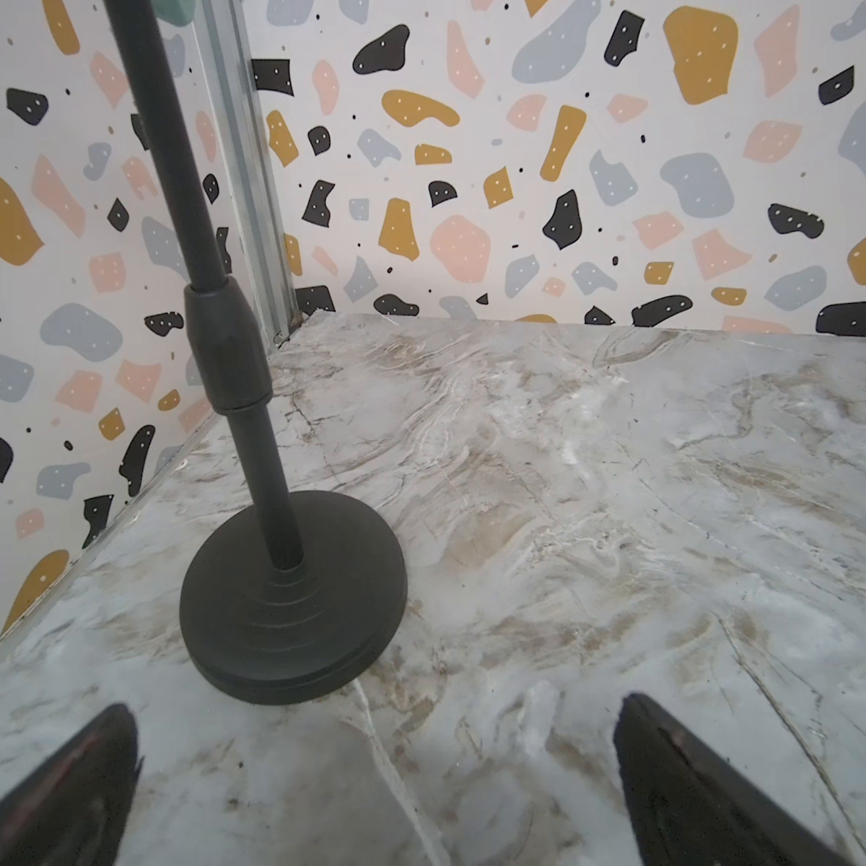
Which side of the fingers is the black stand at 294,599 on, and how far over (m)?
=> left: 0.035
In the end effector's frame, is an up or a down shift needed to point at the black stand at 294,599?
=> down
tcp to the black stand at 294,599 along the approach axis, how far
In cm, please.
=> 11.4
